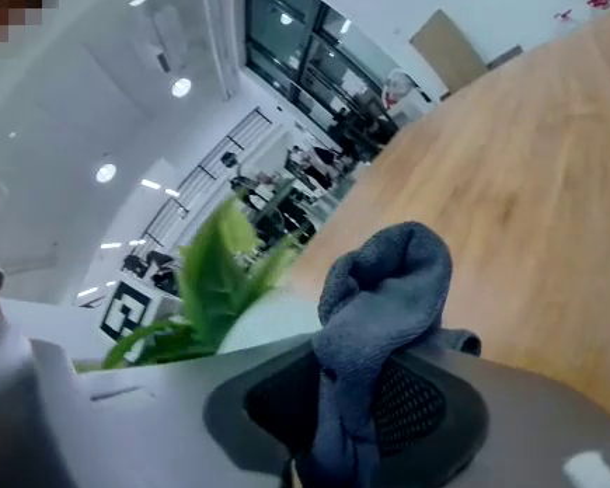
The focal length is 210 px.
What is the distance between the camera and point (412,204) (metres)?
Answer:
Maybe 0.32 metres.
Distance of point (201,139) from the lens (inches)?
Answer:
It's about 244 inches away.
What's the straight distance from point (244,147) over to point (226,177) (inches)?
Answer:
I'd say 43 inches.
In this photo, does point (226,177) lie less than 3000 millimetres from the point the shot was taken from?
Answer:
nope
